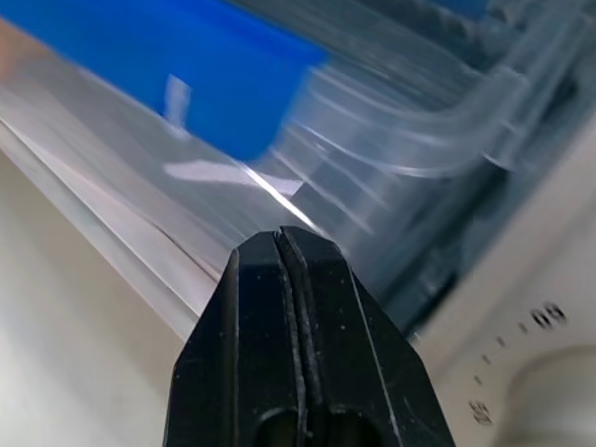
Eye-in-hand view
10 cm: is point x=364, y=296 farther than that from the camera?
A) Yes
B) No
B
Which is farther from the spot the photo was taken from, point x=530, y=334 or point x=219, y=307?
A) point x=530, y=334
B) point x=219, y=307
A
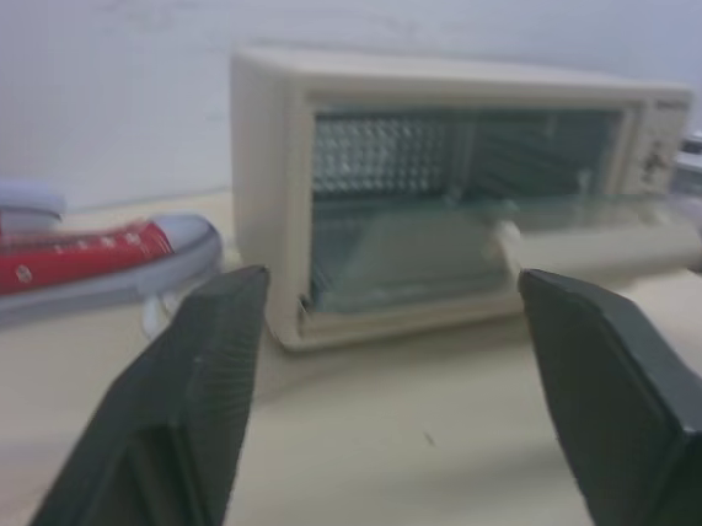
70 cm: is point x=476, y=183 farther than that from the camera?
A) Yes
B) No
B
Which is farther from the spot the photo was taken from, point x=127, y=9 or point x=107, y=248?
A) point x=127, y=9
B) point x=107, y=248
A
